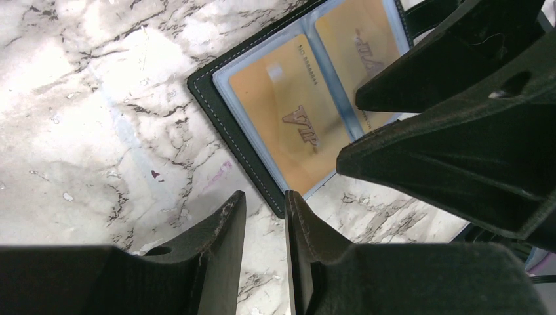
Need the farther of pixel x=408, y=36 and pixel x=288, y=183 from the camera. Pixel x=408, y=36
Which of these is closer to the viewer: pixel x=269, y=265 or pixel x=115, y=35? Pixel x=115, y=35
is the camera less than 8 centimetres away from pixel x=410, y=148 No
